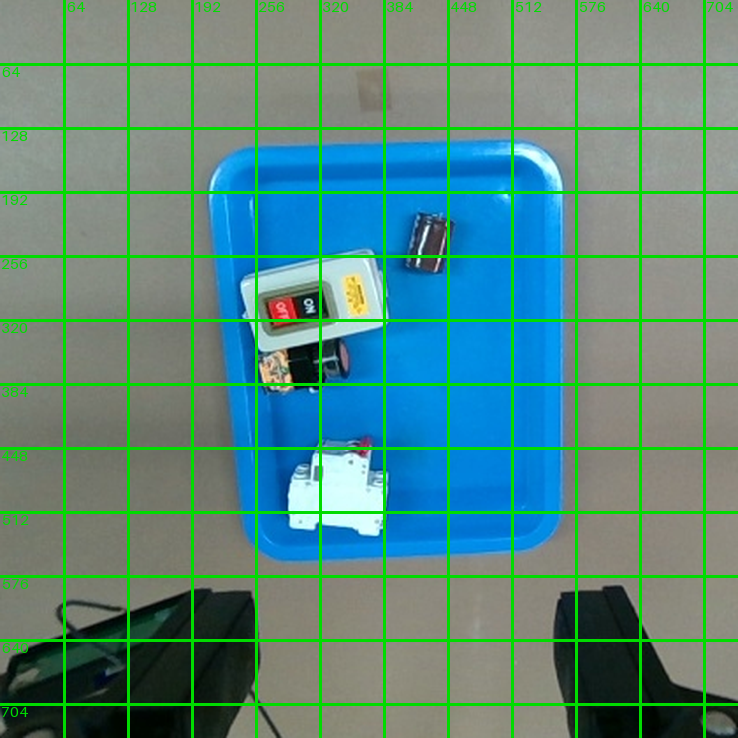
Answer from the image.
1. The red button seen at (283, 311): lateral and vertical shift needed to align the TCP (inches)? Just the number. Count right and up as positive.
(-4.4, 2.9)
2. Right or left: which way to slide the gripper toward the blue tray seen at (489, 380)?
right
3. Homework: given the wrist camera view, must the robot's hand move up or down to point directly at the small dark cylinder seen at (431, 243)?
up
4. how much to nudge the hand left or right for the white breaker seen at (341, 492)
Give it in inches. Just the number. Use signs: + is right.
-3.0
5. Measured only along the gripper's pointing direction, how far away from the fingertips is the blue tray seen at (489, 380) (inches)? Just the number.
16.1
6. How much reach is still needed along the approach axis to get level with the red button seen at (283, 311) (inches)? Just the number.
13.3
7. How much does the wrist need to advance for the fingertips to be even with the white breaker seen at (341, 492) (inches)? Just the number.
14.9
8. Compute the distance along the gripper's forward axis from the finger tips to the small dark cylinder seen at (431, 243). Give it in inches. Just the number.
14.5
